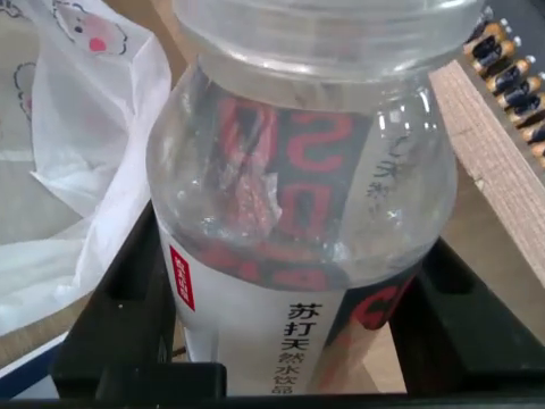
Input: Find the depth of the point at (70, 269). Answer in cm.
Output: 17.6 centimeters.
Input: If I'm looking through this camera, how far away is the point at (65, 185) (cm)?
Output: 24.1 centimeters.
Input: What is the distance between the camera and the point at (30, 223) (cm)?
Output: 21.8 centimeters.
